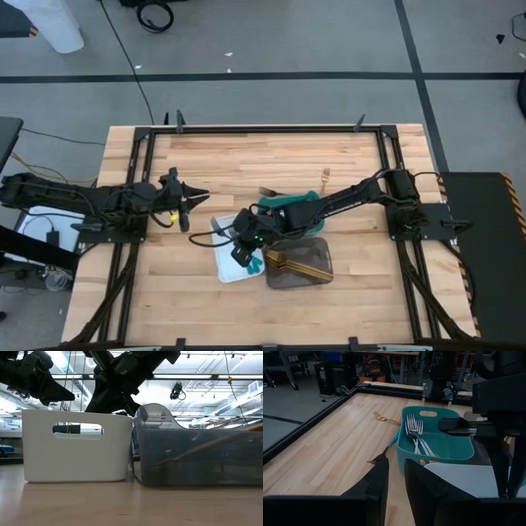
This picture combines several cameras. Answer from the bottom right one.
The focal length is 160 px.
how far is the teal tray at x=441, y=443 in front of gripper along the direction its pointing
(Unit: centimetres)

approximately 30.4 centimetres

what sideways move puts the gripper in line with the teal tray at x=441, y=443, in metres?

right: 0.144 metres

